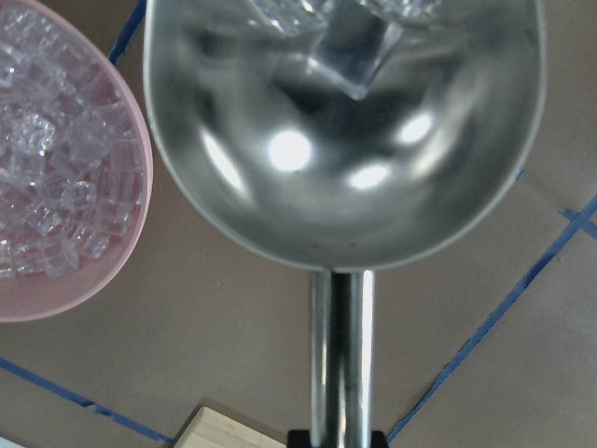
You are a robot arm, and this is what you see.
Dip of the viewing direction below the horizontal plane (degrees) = 72
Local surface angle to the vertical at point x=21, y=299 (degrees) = 14
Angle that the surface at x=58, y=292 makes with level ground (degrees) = 68
